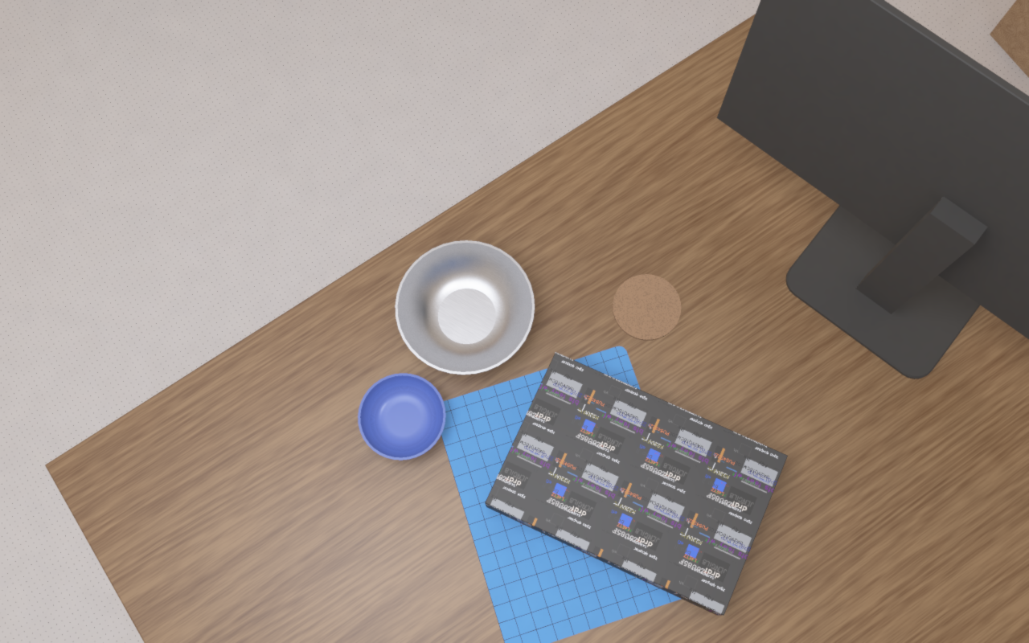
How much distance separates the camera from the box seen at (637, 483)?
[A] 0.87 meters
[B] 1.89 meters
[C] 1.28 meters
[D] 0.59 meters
[C] 1.28 meters
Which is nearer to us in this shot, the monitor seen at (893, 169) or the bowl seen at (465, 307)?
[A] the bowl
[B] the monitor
[B] the monitor
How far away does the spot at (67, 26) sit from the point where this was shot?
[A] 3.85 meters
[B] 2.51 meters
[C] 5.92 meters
[B] 2.51 meters
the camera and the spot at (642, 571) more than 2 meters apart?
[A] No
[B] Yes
[A] No
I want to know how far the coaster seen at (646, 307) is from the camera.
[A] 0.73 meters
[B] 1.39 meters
[B] 1.39 meters
